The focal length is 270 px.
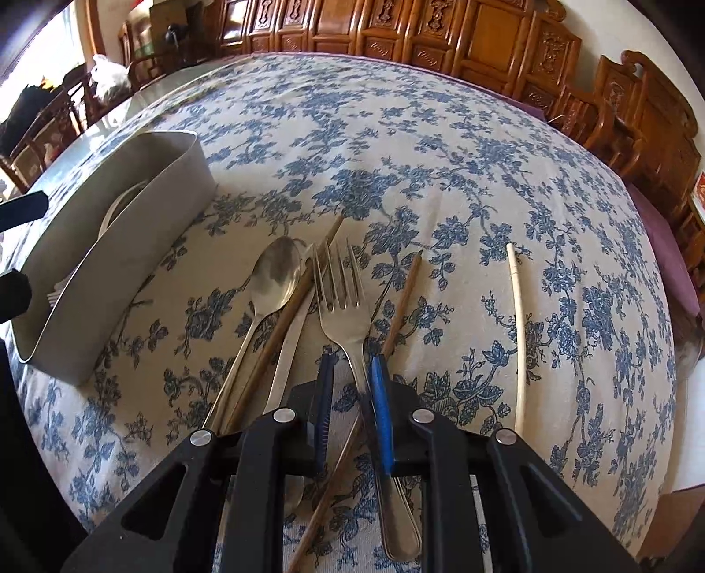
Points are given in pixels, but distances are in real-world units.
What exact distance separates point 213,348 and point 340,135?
0.751ft

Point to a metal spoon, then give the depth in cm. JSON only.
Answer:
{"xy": [273, 273], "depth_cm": 16.0}

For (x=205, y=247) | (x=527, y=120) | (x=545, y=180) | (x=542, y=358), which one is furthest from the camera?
(x=527, y=120)

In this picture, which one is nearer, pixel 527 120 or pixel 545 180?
pixel 545 180

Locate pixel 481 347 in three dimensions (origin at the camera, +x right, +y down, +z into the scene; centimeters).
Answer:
(7.6, 2.9, 14.2)

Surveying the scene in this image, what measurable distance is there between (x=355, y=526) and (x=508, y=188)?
29.2cm

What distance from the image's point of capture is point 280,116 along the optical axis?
0.265 meters

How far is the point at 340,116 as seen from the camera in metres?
0.264

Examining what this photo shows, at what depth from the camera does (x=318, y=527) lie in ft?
0.311

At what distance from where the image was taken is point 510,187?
21.9cm

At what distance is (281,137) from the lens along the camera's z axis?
238 millimetres

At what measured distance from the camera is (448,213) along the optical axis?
191mm

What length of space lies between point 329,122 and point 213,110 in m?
0.196

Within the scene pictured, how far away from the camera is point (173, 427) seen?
0.368 ft

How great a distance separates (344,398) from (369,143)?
229 millimetres

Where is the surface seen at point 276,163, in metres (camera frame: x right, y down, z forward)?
(-0.066, -0.119, 0.214)

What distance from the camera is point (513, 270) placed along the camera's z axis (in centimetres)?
16.4

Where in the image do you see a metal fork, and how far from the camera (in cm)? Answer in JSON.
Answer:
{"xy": [341, 300], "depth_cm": 15.3}

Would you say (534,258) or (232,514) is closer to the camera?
(232,514)
